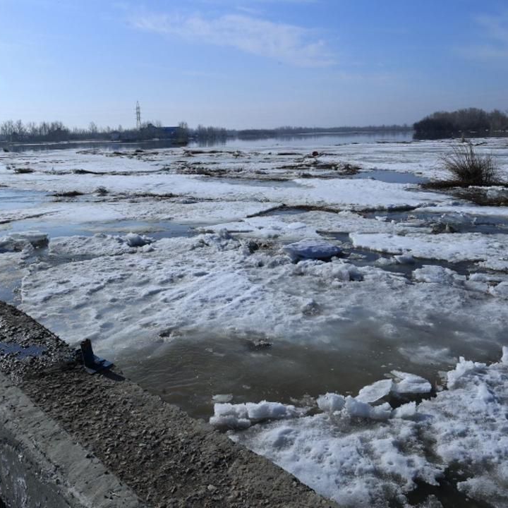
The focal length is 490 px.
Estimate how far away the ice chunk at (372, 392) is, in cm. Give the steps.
Edges: (355, 399), (393, 383)
Physical size ≈ 31.9 cm
Apparent size = √((393 − 355)² + (399 − 383)²) = 41 px
Depth = focal length × physical size ÷ apparent size = 490 × 31.9 ÷ 41 = 381.2 cm
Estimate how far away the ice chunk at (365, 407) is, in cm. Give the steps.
Edges: (344, 405), (391, 414)
Physical size ≈ 33.5 cm
Apparent size = √((391 − 344)² + (414 − 405)²) = 48 px
Depth = focal length × physical size ÷ apparent size = 490 × 33.5 ÷ 48 = 342.0 cm
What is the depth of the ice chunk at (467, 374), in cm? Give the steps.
Edges: (447, 388), (483, 363)
Physical size ≈ 36.7 cm
Apparent size = √((483 − 447)² + (388 − 363)²) = 44 px
Depth = focal length × physical size ÷ apparent size = 490 × 36.7 ÷ 44 = 408.7 cm
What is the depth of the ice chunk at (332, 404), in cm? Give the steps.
Edges: (317, 402), (345, 402)
Physical size ≈ 20.4 cm
Apparent size = 345 − 317 = 28 px
Depth = focal length × physical size ÷ apparent size = 490 × 20.4 ÷ 28 = 357.0 cm
